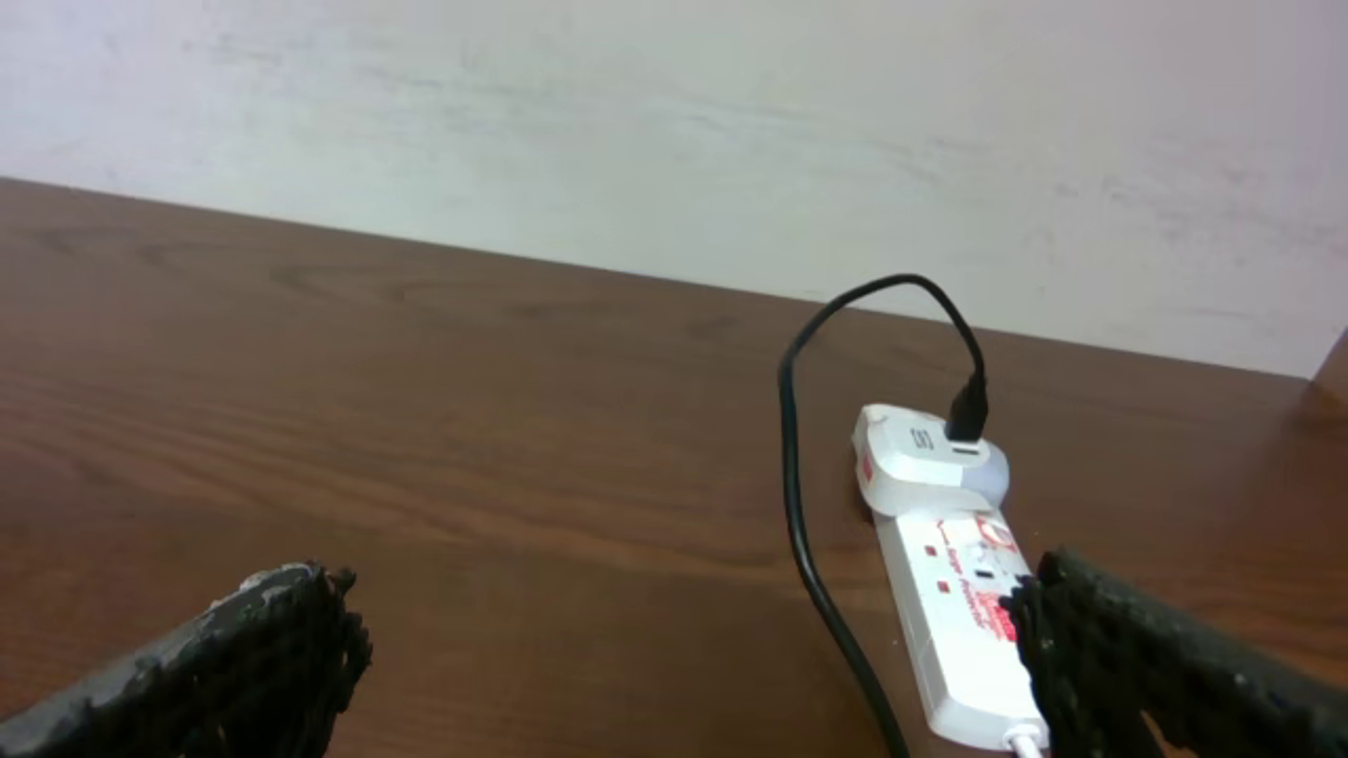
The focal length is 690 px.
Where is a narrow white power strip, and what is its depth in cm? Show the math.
Position in the image: (934, 483)
Edge pixels: (893, 592), (1025, 565)
Span in the image = √((1025 − 893)² + (592 − 565)²) = 135 px
Physical span ≈ 6.4 cm
Distance from the camera = focal length × physical span ÷ span in the image = 690 × 6.4 ÷ 135 = 32.7 cm
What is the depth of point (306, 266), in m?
0.56
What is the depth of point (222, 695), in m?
0.07
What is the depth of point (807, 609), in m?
0.32
